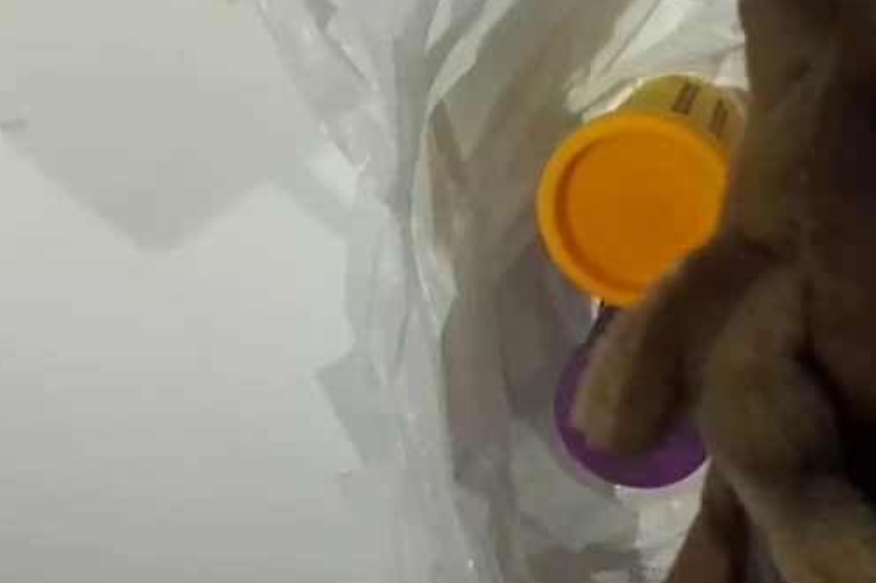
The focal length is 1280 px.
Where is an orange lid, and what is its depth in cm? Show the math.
Location: (640, 174)
Opposite edges: (554, 258), (700, 135)
Apparent span = √((700 - 554)² + (258 - 135)²) = 191 px
Real span ≈ 4.8 cm
Distance = focal length · real span / apparent span = 1280 · 4.8 / 191 = 32.2 cm
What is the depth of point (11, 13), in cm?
39.1
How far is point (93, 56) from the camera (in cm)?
39.3
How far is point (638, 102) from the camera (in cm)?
30.9
